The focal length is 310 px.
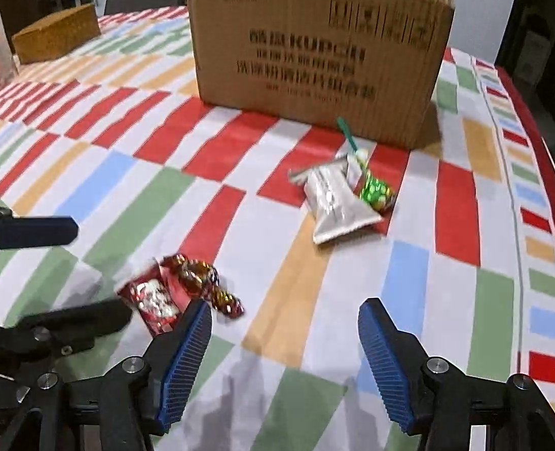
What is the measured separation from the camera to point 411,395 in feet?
0.222

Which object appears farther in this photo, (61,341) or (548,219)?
(548,219)

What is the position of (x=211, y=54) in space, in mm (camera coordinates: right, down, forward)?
(-66, -167, 271)

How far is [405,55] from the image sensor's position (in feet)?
0.673

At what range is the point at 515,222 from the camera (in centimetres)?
22.8

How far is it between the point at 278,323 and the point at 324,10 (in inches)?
9.05

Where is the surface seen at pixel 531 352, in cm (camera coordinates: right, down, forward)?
(18.2, 9.3, 15.5)

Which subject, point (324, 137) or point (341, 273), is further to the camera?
point (324, 137)

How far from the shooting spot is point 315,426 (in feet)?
0.470

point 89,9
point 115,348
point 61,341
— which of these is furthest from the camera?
point 89,9

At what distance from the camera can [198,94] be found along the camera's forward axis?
34.5 cm

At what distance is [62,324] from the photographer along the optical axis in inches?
3.84

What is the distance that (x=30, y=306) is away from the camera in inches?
6.99

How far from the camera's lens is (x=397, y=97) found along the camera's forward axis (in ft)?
0.780

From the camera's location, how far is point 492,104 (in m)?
0.365

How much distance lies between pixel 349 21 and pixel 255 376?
0.255 m

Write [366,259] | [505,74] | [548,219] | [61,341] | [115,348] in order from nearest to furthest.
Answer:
[61,341]
[115,348]
[366,259]
[548,219]
[505,74]

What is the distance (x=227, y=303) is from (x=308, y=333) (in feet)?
0.168

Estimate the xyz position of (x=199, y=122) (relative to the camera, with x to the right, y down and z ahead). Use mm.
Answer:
(-81, -106, 306)

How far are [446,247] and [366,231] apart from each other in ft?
0.214

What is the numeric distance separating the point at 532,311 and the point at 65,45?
2.986 ft

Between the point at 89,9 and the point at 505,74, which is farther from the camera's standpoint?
the point at 89,9

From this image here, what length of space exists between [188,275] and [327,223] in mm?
96
